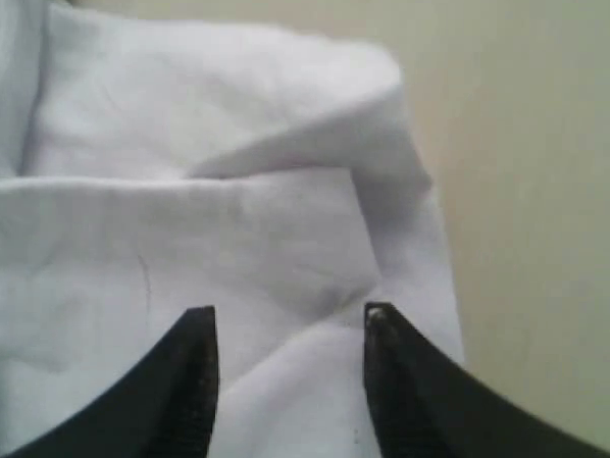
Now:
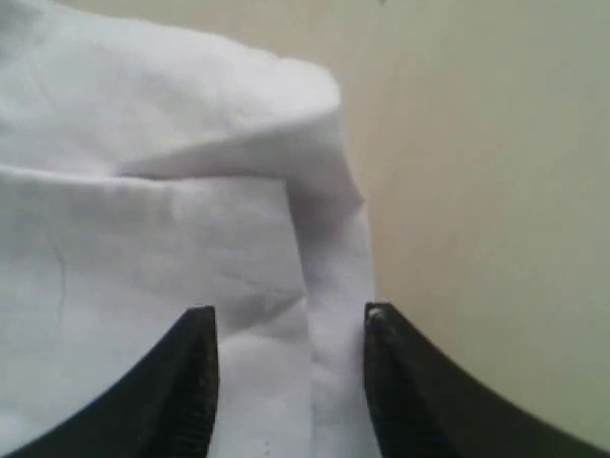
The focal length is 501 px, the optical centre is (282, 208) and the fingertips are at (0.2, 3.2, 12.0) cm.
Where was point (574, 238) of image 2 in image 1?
out of view
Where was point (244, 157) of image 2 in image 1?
[308, 148]
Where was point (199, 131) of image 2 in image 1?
[262, 126]
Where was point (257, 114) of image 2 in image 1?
[316, 103]
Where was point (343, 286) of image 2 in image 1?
[417, 271]
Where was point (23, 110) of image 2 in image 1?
[97, 124]
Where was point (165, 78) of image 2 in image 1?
[223, 76]
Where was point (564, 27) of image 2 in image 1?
out of view
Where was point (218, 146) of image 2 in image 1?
[282, 139]
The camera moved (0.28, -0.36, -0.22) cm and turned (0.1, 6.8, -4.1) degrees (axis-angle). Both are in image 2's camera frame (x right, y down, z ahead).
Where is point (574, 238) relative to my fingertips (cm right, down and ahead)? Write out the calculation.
Same point in image 1: out of view, so can't triangulate
Estimated depth: about 11.7 cm
Right of the camera = (x - centre x) * depth / focal length = (574 - 282) * 11.7 / 501 = 6.8 cm
Down from the camera = (y - centre y) * depth / focal length = (238 - 208) * 11.7 / 501 = 0.7 cm
Offset = (right, down, depth) - fingertips = (6.8, 0.7, 11.7) - (0.2, 3.2, 12.0) = (6.6, -2.5, -0.3) cm
If I closed now, would that point be between the fingertips? no
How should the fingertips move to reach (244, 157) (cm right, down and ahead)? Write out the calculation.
Same point in image 1: (308, 148)
Lens distortion: small
With the camera's turn undone = (308, 148) rotated by (-0.1, -6.8, 4.1) degrees = (253, 149)
Parallax in x = 253 - 244 = 9 px, too small to triangulate
Estimated depth: about 11.8 cm
Right of the camera = (x - centre x) * depth / focal length = (244 - 282) * 11.8 / 501 = -0.9 cm
Down from the camera = (y - centre y) * depth / focal length = (157 - 208) * 11.8 / 501 = -1.2 cm
Offset = (right, down, depth) - fingertips = (-0.9, -1.2, 11.8) - (0.2, 3.2, 12.0) = (-1.1, -4.4, -0.2) cm
If I closed now, would that point be between the fingertips? no
